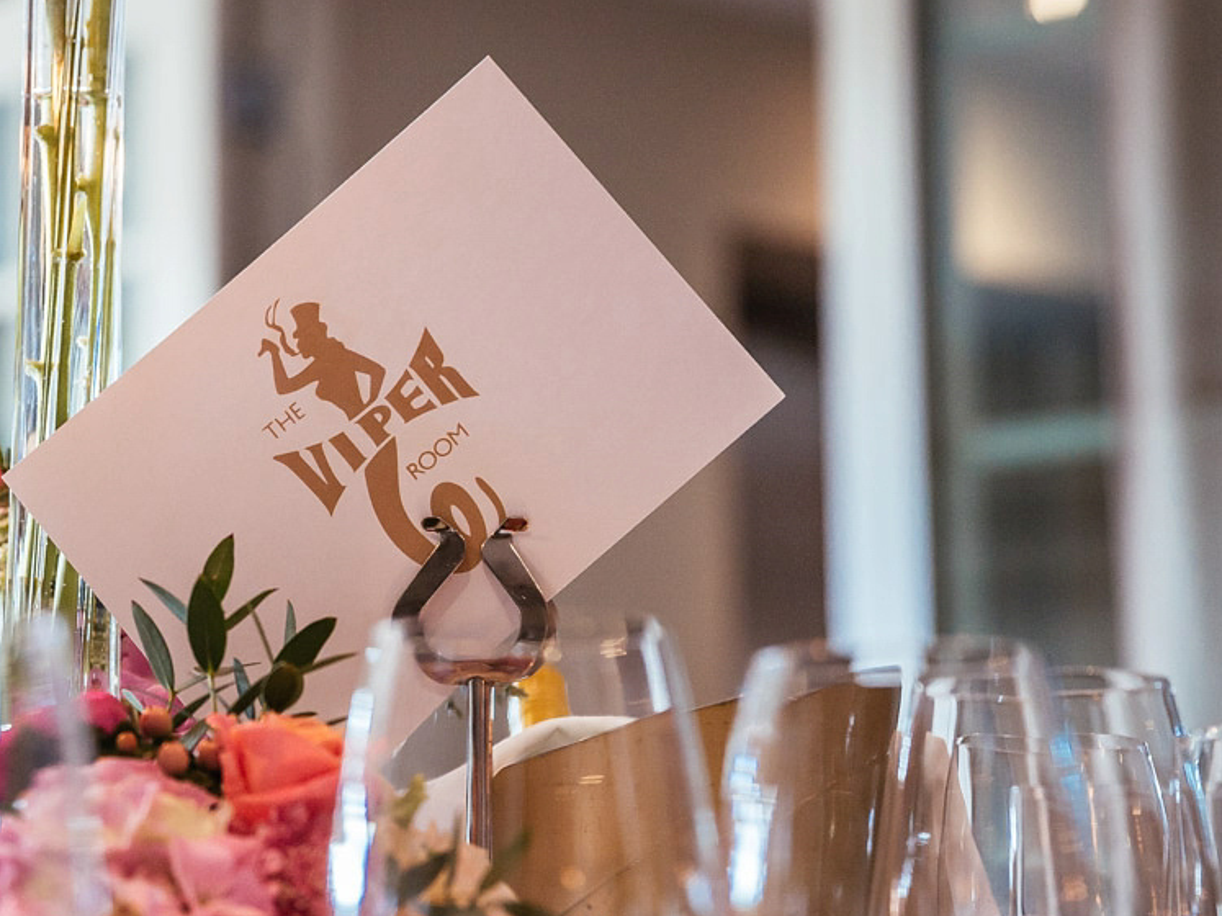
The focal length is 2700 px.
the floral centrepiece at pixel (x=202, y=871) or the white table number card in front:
floral centrepiece
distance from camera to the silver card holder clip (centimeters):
65
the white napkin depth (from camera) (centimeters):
68
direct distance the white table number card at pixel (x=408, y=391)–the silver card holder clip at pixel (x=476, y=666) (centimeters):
12
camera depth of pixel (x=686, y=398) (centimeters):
74
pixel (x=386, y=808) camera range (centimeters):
61
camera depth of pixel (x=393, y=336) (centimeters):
75
